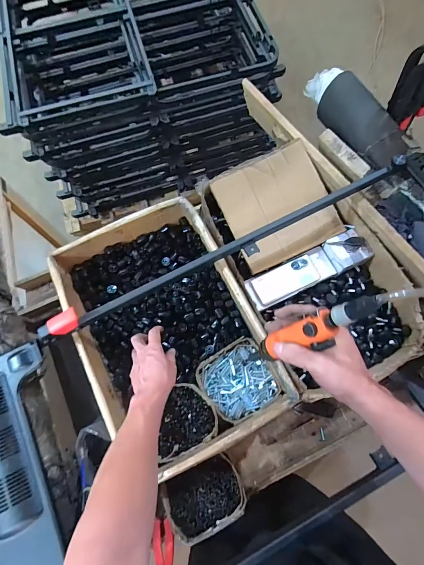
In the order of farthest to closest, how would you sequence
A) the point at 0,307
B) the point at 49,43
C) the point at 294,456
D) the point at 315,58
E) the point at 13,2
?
the point at 315,58 → the point at 13,2 → the point at 49,43 → the point at 294,456 → the point at 0,307

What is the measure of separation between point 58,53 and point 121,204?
2.277 feet

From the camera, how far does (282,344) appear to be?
43.4 centimetres

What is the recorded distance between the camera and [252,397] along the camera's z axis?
26.59 inches

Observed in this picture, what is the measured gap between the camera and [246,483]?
0.727m

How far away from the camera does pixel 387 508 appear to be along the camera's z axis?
110.3cm

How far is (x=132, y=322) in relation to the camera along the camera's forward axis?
751 mm

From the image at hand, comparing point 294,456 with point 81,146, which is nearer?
point 294,456

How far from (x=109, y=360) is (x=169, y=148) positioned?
39.65 inches

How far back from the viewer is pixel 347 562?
17.76 inches

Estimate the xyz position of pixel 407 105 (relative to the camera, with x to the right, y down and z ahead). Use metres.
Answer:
(0.479, -0.433, 0.750)

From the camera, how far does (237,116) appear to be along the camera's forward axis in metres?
1.387

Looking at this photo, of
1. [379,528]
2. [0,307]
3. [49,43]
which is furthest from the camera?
[49,43]

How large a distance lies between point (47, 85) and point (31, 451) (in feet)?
5.292

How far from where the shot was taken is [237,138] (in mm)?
1685

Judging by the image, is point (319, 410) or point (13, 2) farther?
point (13, 2)

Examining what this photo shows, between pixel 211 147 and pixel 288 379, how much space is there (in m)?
1.337

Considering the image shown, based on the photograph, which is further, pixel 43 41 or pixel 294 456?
pixel 43 41

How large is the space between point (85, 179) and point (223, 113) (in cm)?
68.4

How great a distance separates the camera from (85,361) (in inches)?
23.91

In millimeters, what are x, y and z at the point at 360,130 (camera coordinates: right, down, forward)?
(395, -404, 813)

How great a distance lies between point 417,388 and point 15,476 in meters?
0.850

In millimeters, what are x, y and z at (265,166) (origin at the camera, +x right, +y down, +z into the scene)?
(137, -299, 788)
